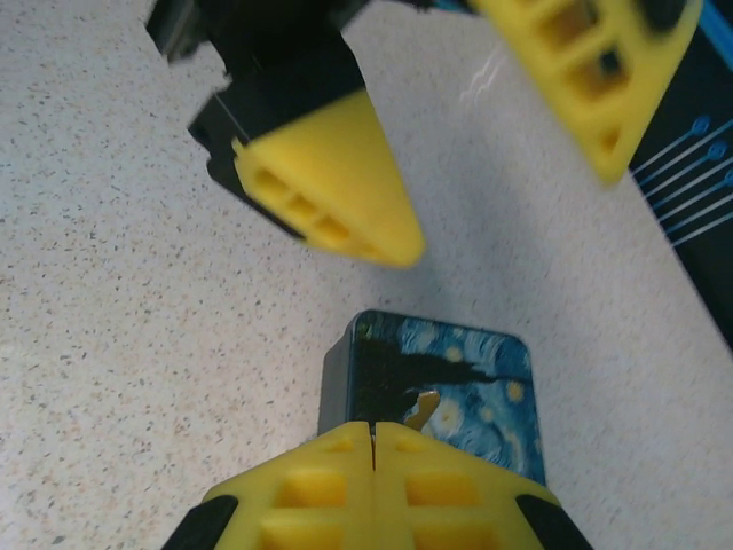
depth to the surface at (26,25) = 36.3cm.
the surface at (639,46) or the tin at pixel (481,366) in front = The surface at (639,46).
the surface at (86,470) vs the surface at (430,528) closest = The surface at (430,528).
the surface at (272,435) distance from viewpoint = 29.7cm.
